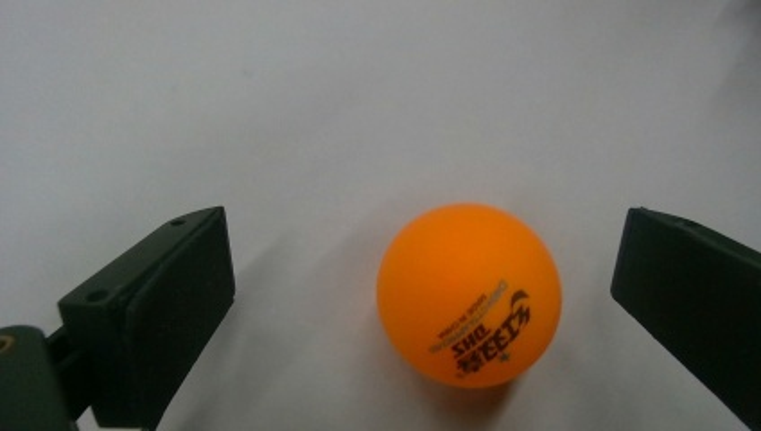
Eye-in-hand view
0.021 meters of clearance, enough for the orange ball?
no

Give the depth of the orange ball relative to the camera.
The distance between the lens and the orange ball is 0.071 meters.

